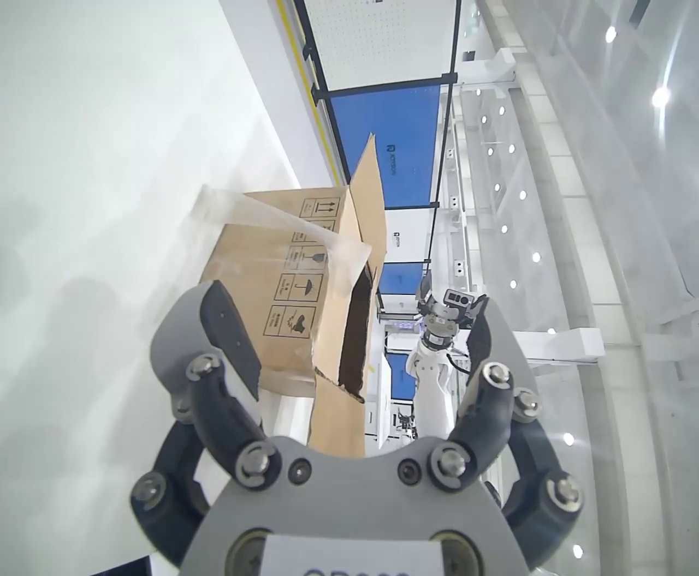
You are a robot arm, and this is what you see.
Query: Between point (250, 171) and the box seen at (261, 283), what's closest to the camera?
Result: The box seen at (261, 283)
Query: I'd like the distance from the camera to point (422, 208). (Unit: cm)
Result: 335.7cm
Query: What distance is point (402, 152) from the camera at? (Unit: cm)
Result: 266.3cm
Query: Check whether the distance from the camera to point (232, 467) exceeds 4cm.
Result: Yes
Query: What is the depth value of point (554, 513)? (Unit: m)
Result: 0.055m
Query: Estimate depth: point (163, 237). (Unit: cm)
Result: 25.5cm
